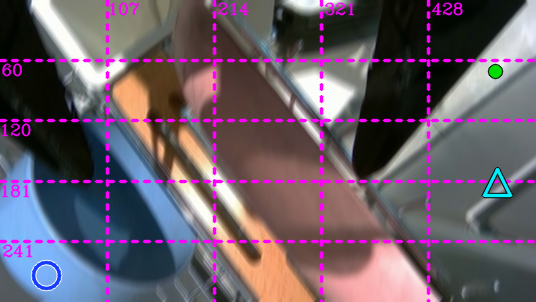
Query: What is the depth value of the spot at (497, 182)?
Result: around 378 mm
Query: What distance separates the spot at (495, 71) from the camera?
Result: around 733 mm
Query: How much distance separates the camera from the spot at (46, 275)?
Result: around 160 mm
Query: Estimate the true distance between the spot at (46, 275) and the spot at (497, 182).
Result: around 417 mm
